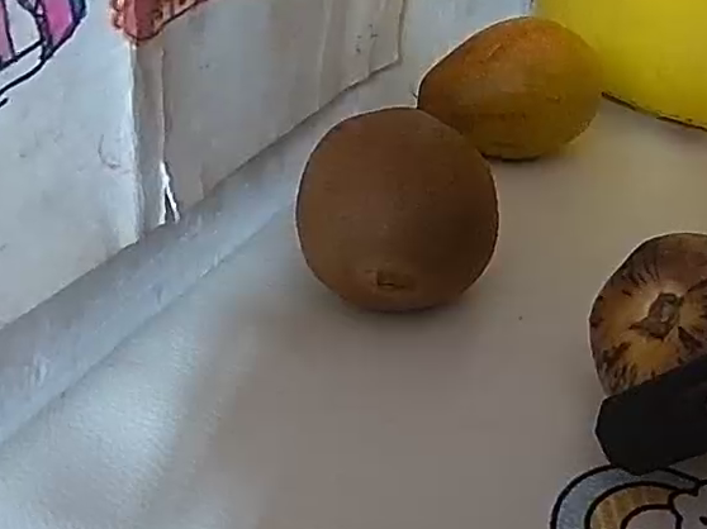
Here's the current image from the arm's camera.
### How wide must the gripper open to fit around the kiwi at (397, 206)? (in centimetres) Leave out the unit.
5.6

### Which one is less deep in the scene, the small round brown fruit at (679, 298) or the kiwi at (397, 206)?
small round brown fruit

